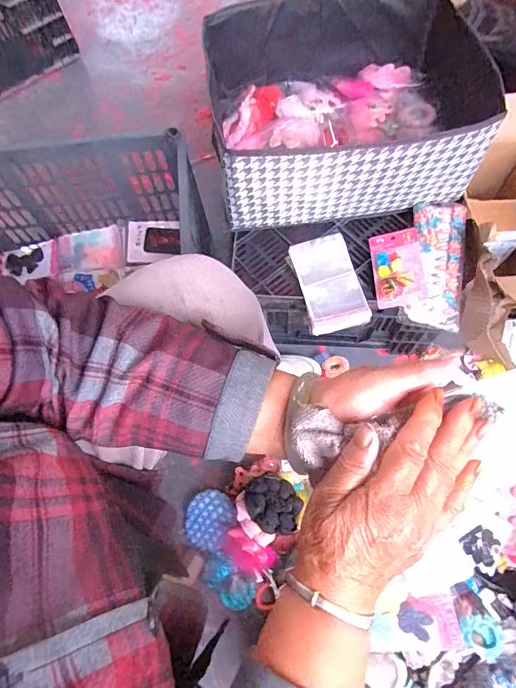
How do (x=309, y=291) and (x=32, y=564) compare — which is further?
(x=309, y=291)

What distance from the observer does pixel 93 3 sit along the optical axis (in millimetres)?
1373

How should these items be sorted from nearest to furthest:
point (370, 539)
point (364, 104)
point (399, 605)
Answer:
1. point (370, 539)
2. point (399, 605)
3. point (364, 104)

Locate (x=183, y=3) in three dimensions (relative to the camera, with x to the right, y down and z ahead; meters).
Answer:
(-0.229, -1.056, 1.338)

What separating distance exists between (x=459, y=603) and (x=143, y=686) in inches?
23.99

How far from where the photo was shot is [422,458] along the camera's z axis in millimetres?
243

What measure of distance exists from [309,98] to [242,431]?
69.5 centimetres

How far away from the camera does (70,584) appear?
222 millimetres

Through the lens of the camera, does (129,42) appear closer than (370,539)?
No

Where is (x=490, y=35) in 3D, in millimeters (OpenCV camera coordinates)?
(505, -665, 901)

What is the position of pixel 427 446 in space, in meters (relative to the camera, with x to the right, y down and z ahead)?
(0.103, 0.063, 0.246)

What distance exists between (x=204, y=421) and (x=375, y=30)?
0.782 metres

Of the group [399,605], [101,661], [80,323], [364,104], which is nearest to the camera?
[101,661]

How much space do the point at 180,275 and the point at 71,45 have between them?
1.252 meters

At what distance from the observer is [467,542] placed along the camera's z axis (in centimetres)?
64.3

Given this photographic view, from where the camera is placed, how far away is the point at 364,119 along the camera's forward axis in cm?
73.8

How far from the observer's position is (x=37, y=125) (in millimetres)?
1209

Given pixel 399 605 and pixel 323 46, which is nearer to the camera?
pixel 399 605

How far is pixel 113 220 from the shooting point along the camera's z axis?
0.914 meters

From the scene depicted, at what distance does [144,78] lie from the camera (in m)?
1.233

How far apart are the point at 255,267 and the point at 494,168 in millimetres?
542

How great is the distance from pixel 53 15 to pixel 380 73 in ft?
3.062

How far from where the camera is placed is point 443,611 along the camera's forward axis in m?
0.585
